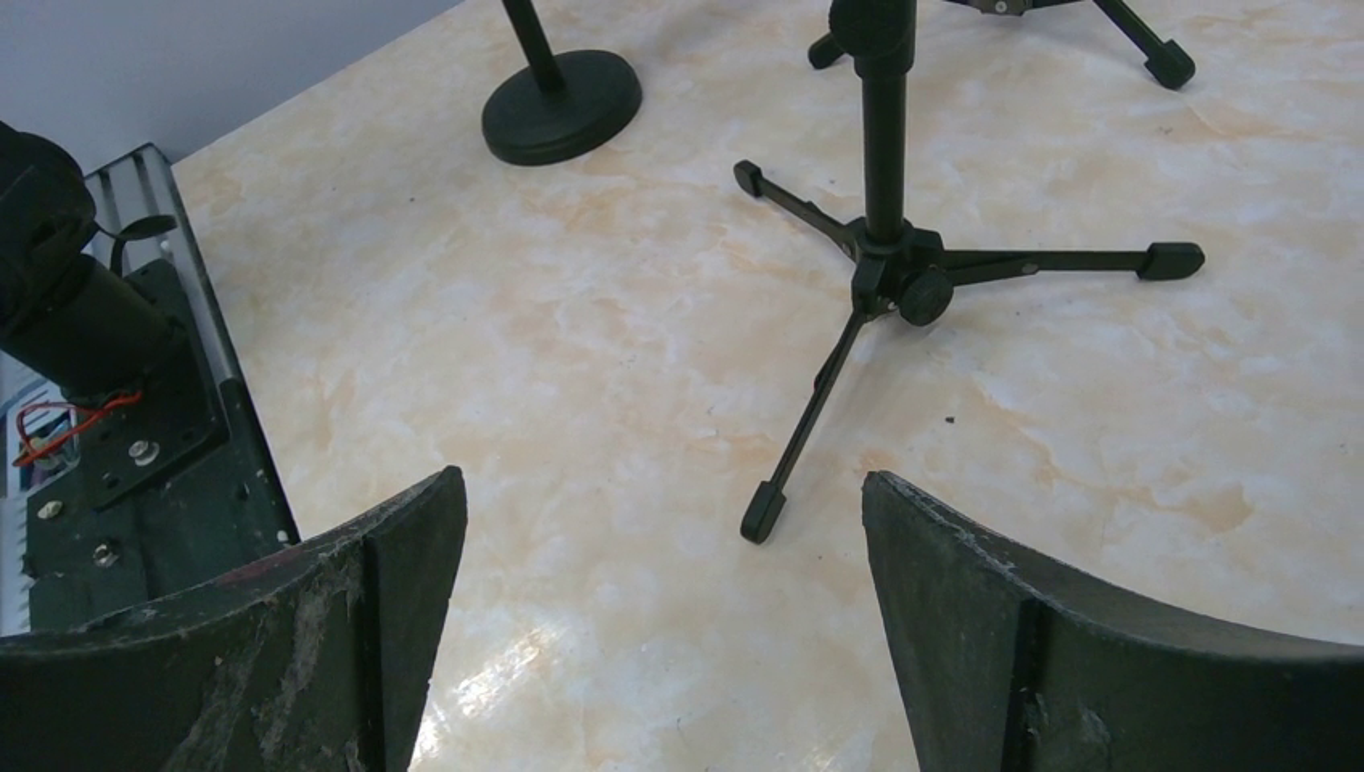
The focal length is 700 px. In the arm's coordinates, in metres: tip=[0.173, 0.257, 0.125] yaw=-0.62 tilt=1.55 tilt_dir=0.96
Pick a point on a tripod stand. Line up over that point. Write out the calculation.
Tripod stand: pixel (911, 272)
Where the gripper would land: (745, 660)
Gap right in the picture: about 0.080 m
Gap up in the picture: about 0.129 m
Picture right, in the arm's axes = (cos(yaw), sin(yaw)) = (cos(-0.62), sin(-0.62)) = (0.814, -0.581)
Picture up, in the arm's axes = (-sin(yaw), cos(yaw)) = (0.581, 0.814)
Move = gap right * picture right + gap up * picture up = 0.080 * (0.814, -0.581) + 0.129 * (0.581, 0.814) = (0.140, 0.059) m
Target = tip + move = (0.173, 0.257) + (0.140, 0.059) = (0.313, 0.316) m
Length of the move = sqrt(0.140^2 + 0.059^2) = 0.152 m
Lined up before moving (within 0.02 m)? 0.152 >= 0.02, so no
